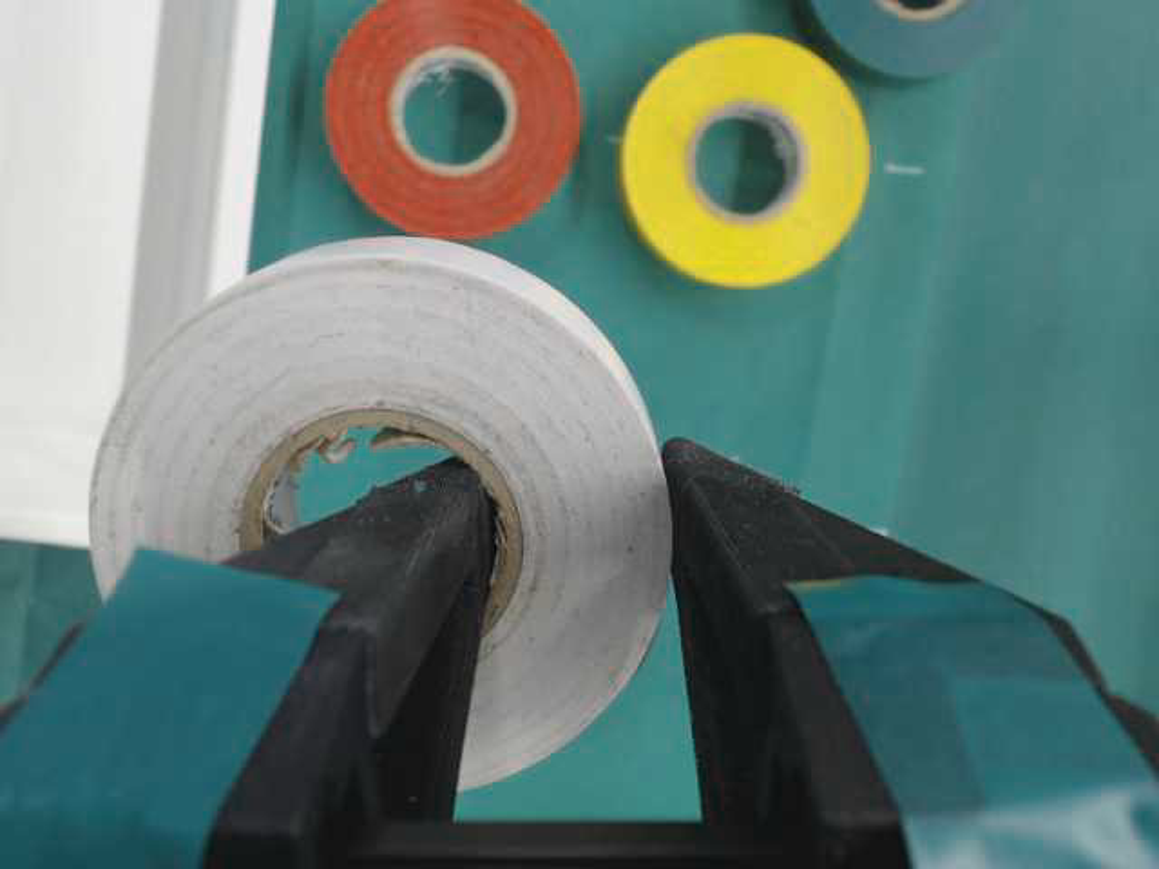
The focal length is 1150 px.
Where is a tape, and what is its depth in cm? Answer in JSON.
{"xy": [750, 76], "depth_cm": 35.0}
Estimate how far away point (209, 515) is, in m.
0.144
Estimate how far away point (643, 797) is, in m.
0.396
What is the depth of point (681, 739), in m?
0.395
